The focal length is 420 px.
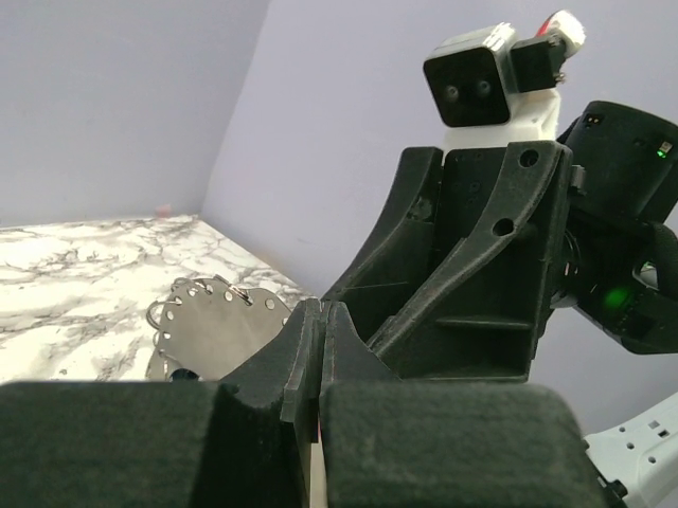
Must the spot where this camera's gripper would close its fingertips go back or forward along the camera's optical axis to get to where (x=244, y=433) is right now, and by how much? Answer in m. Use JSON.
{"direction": "back", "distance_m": 0.104}

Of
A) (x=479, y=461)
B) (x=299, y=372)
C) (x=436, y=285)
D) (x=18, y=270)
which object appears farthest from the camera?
(x=18, y=270)

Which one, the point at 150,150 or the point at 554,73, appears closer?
the point at 554,73

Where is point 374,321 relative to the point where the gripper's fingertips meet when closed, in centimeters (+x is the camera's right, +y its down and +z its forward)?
(2.1, 0.9, 3.7)

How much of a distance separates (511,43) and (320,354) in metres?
0.172

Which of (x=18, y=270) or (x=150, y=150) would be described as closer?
(x=18, y=270)

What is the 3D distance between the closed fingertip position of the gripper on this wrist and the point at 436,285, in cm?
4.4

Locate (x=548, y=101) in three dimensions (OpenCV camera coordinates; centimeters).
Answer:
(9.8, -7.5, 19.5)

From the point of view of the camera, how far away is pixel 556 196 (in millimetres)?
168

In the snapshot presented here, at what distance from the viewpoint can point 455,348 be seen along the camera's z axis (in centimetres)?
16.5

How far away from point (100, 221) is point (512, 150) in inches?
28.70

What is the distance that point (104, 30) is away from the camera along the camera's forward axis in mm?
570

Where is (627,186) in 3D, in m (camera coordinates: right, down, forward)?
(0.153, -0.039, 0.220)

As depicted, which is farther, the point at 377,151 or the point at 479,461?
the point at 377,151

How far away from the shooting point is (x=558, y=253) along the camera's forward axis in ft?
0.589

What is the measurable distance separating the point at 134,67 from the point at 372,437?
75.1 cm

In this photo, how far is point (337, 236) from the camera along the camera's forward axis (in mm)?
814

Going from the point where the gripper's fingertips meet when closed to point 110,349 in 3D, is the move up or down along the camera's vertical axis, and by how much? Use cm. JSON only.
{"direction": "down", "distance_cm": 8.5}

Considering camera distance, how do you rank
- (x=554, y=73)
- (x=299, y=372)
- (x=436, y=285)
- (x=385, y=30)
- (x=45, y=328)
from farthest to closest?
(x=385, y=30)
(x=45, y=328)
(x=554, y=73)
(x=436, y=285)
(x=299, y=372)

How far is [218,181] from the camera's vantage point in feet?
2.992

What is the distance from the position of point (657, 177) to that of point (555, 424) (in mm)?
249

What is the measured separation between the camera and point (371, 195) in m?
0.774

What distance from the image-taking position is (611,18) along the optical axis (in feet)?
1.911

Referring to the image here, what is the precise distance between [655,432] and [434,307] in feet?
1.216

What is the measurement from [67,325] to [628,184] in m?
0.546

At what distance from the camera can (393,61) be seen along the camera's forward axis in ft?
2.353

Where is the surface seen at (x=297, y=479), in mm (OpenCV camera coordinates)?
(-7, 36, 68)
